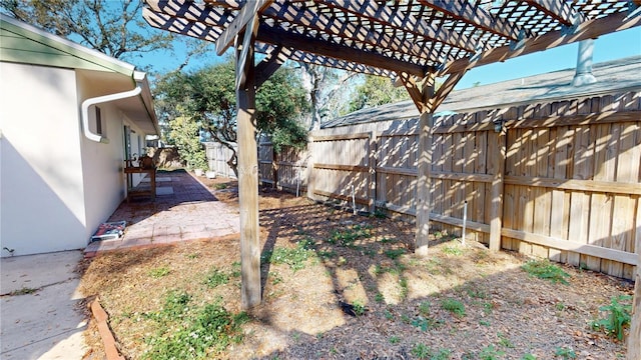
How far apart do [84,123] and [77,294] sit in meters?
2.45

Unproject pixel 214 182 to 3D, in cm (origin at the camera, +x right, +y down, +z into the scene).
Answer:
(-442, 10, 1248)

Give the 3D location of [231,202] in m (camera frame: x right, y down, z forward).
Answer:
(-2.29, 0.58, 7.70)

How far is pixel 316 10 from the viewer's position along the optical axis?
9.12 feet

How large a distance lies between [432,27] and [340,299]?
9.60 feet

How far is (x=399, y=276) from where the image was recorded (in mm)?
3451

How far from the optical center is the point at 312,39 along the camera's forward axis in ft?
10.4

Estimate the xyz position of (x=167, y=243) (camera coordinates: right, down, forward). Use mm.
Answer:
(-2251, 937, 4398)

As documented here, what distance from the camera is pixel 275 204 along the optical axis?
764cm

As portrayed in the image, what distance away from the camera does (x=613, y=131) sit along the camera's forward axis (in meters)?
3.25

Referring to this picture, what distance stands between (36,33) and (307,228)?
4642mm

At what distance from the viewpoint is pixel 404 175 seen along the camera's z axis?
563 centimetres

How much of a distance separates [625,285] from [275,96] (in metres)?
7.04

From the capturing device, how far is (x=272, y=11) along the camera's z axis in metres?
2.56

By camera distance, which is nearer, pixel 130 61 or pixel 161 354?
pixel 161 354

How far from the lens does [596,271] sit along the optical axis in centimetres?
344

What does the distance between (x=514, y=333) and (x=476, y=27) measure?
277cm

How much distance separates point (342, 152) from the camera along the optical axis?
23.5 ft

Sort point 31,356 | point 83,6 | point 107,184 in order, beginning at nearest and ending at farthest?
point 31,356 < point 107,184 < point 83,6

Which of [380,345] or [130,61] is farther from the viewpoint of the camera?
[130,61]

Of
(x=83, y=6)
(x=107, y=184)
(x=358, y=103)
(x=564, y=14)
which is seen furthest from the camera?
(x=358, y=103)

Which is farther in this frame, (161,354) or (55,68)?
(55,68)

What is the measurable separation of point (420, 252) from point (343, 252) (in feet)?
3.46
